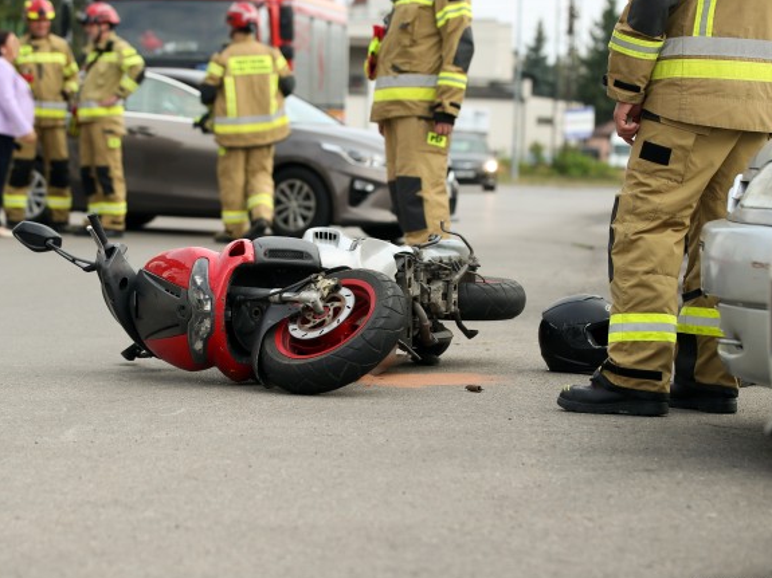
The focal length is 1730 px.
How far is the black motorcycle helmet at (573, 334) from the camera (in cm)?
724.6
